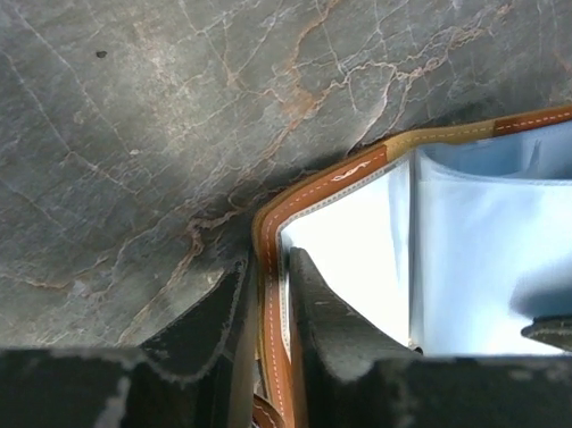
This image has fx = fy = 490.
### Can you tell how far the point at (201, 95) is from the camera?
4.9 inches

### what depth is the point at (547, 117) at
6.8 inches

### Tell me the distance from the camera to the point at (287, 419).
7.2 inches

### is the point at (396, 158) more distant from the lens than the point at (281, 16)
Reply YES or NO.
YES

